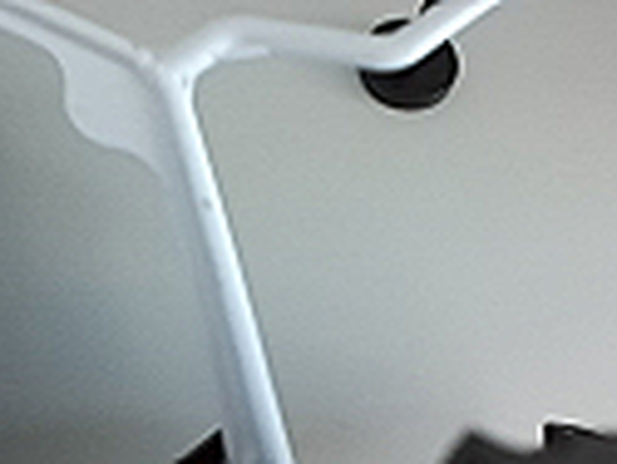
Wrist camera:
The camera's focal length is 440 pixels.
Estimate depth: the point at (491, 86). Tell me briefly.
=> Around 185 mm.
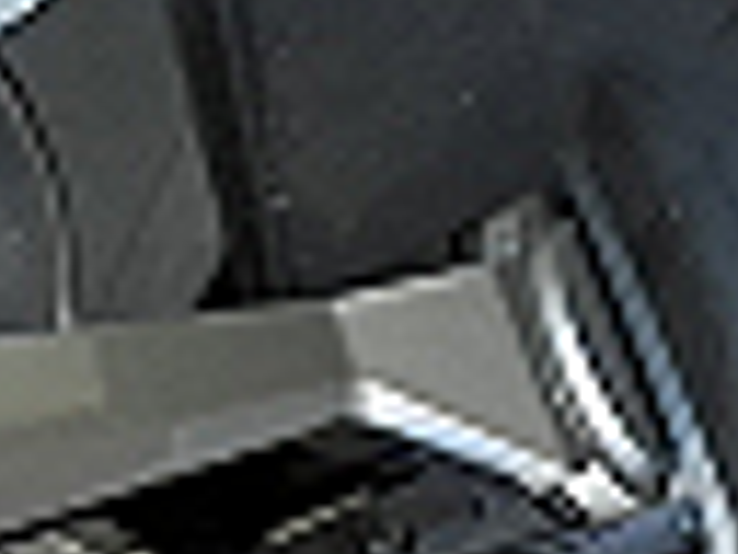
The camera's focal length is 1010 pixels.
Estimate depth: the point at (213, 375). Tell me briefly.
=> Around 230 mm.
